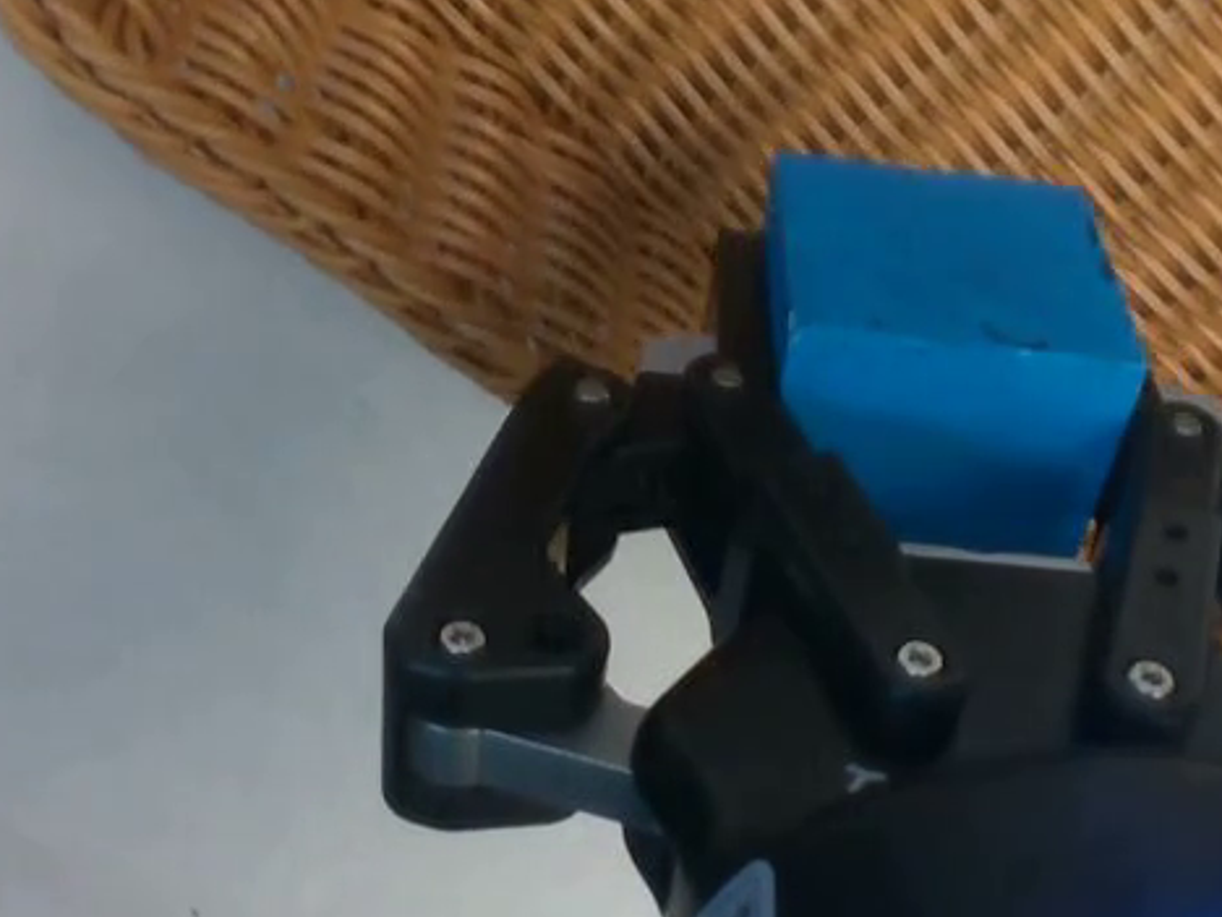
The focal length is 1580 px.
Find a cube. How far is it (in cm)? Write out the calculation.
Position in the image: (943, 364)
Endpoints: (776, 342), (1142, 382)
Size in pixels = sqrt((1142 - 776)**2 + (382 - 342)**2) = 368 px
True size ~ 4.2 cm
Depth = focal length * true size / size in pixels = 1580 * 4.2 / 368 = 18.0 cm
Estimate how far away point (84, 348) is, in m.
0.371
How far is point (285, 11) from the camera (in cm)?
28.3
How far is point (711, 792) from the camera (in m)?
0.133
